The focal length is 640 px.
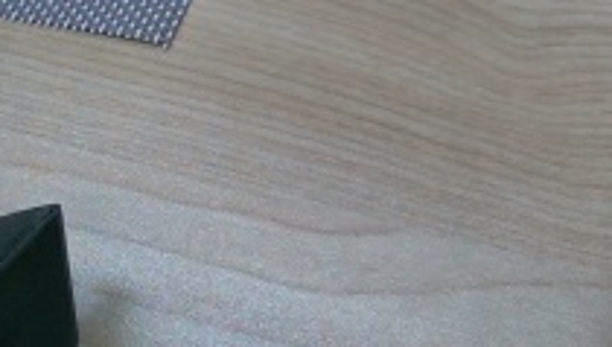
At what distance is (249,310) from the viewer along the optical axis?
10.1cm

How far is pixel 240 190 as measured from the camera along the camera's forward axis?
0.361ft

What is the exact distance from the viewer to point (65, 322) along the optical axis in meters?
0.083

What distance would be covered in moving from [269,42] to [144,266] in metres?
0.049

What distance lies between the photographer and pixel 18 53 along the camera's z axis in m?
0.125

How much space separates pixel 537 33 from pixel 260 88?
5.5 cm

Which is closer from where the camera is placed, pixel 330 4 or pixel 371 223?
pixel 371 223

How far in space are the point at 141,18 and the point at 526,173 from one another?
0.261 ft

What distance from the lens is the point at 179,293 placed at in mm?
102

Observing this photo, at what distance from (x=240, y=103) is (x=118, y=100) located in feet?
0.075

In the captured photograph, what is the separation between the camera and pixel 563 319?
9.9 centimetres

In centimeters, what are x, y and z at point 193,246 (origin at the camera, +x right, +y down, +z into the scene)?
(-1.9, 1.2, 10.6)

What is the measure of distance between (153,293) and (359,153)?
4.2 cm

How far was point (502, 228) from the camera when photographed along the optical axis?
0.346 feet

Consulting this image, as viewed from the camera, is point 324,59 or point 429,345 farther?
point 324,59

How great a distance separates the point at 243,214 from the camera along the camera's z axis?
0.355 ft

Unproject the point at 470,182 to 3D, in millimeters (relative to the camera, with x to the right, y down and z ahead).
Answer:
(29, 2, 110)

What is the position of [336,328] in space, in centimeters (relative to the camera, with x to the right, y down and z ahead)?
(0.5, 2.4, 9.9)

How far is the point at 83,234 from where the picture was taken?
4.22 inches

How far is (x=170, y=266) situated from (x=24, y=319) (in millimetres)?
34
